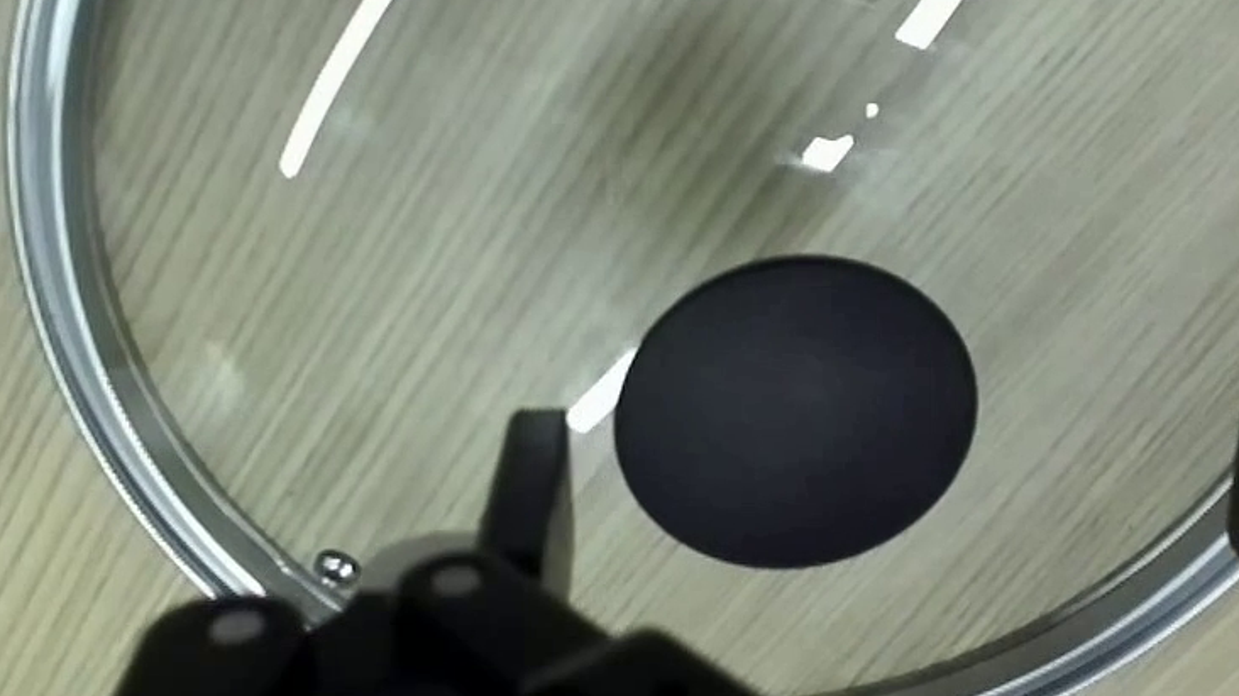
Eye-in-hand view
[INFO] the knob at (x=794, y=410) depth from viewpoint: 19.3 cm
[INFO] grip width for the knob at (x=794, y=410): 5.7 cm
